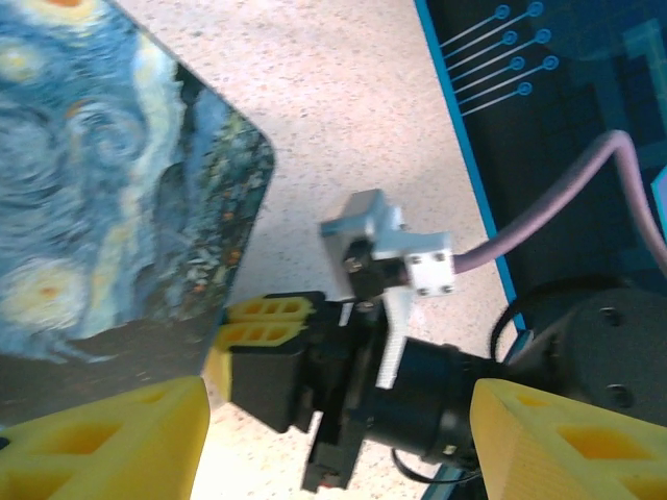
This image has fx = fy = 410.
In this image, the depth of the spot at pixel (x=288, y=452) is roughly twenty-seven centimetres.
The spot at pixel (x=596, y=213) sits fifty-seven centimetres from the camera.
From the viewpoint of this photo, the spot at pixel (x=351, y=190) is thirty-eight centimetres away.
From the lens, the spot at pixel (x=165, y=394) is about eight centimetres away.
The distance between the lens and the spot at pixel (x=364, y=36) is forty-five centimetres.
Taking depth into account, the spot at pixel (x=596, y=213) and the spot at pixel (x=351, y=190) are forty centimetres apart.
